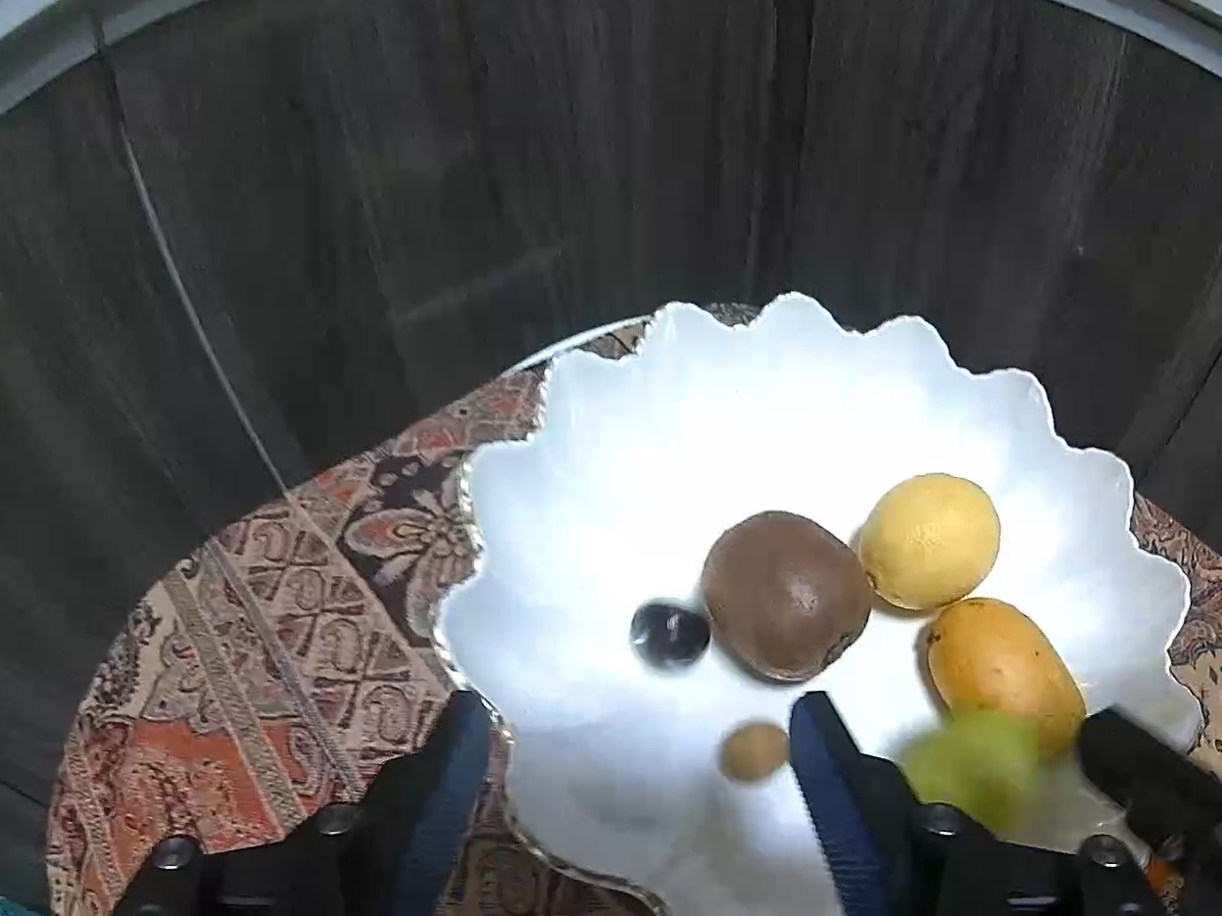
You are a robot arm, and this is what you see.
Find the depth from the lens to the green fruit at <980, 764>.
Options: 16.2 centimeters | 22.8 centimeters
16.2 centimeters
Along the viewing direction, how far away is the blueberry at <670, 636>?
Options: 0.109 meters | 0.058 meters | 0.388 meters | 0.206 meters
0.206 meters
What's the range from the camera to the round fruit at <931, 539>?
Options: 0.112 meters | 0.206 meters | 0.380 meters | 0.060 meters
0.206 meters
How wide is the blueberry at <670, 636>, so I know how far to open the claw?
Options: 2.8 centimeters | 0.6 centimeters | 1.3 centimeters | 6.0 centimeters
2.8 centimeters
